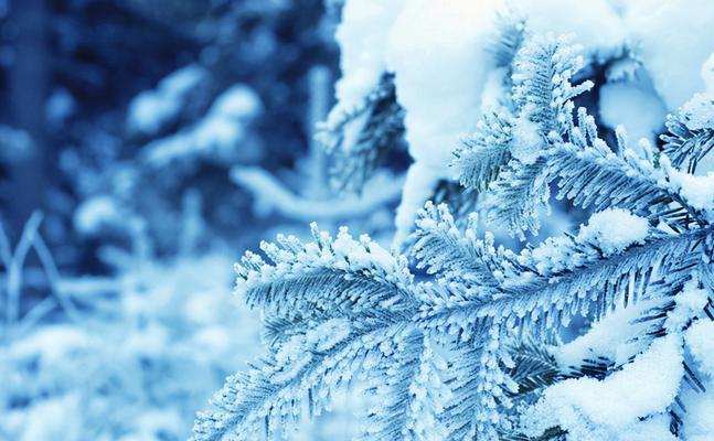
Between the clump of snow seen at (210, 130) and the snow mound on branch seen at (162, 100), what's the distance? (Unit: m) Round it.
Answer: Looks like 0.2 meters.
the depth at the snow mound on branch seen at (162, 100)? (Unit: m) Round it.
Answer: Somewhere near 2.2 meters.
How far off is the pine branch seen at (324, 279) from whoever took this picture? (Unit: m) Round it.
Answer: It's 0.6 meters away.
